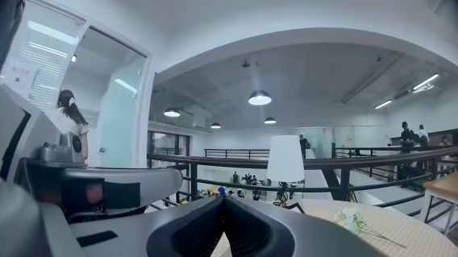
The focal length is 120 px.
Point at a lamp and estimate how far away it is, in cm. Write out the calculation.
Location: (259, 97)
Edge pixels: (249, 97), (270, 97)
Size in pixels = 270 − 249 = 21 px
Physical size ≈ 44.2 cm
Depth = focal length × physical size ÷ size in pixels = 120 × 44.2 ÷ 21 = 252.6 cm
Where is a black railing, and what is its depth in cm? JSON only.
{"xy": [235, 163], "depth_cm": 97.6}
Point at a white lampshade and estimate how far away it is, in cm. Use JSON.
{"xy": [285, 167], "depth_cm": 40.5}
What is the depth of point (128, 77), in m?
1.176
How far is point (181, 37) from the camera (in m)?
1.410
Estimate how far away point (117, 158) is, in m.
1.123
